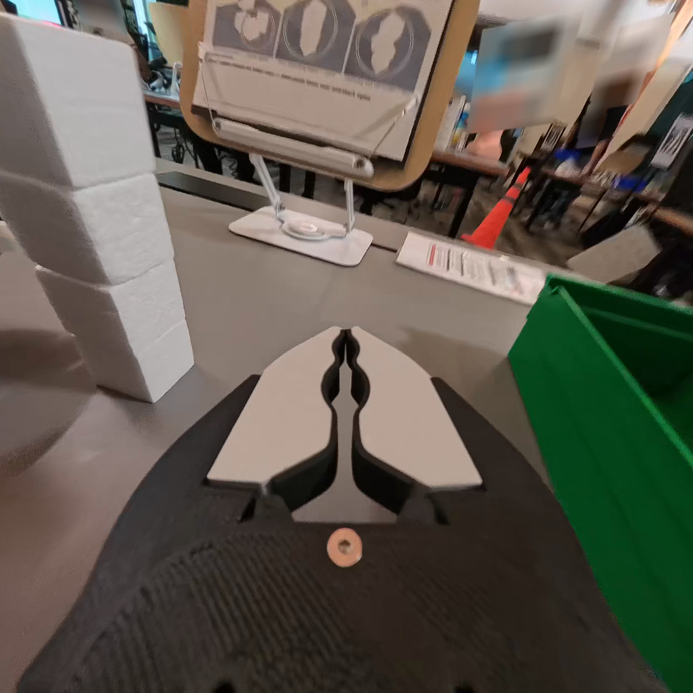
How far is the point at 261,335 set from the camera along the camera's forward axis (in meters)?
0.297

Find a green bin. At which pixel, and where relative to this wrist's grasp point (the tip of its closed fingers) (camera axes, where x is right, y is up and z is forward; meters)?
(615, 393), offset (0.170, -0.037, 0.038)

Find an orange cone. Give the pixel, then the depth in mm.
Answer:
(498, 210), 2647 mm

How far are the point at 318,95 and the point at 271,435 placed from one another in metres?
0.422

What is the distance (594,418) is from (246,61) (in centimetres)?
51.4

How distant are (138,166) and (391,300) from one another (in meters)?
0.308

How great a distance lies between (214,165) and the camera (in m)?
2.281

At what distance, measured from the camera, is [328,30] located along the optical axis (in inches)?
13.08

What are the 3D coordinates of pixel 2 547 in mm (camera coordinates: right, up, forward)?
(-170, -99, 144)

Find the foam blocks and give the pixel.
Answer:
[97, 210]

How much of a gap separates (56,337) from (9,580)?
184 millimetres

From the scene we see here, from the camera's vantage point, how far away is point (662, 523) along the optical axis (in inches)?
5.56

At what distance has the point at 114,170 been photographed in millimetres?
135

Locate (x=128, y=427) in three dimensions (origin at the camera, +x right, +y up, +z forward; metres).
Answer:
(-0.151, -0.056, 0.201)

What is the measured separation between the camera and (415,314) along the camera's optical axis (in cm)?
38.6

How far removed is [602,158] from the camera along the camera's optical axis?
3371mm

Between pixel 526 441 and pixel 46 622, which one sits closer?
pixel 46 622

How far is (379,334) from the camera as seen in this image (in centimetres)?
33.8

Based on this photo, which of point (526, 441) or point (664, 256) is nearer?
point (526, 441)

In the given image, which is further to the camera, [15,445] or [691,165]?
[691,165]
